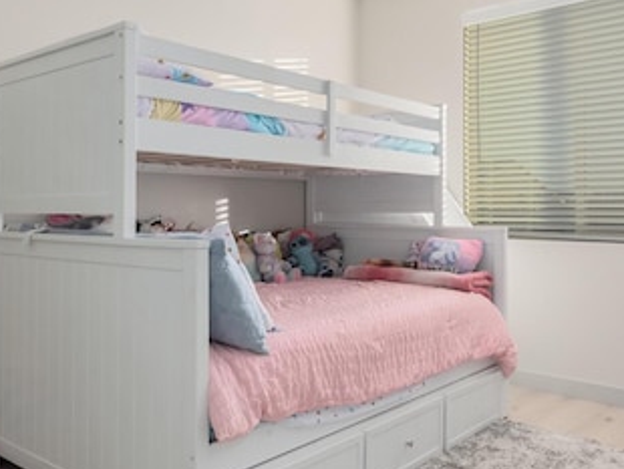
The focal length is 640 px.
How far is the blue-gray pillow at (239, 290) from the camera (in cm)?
190.9
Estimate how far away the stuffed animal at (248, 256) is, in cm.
341.4
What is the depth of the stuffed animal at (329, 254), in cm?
377.7
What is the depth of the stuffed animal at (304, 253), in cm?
367.8
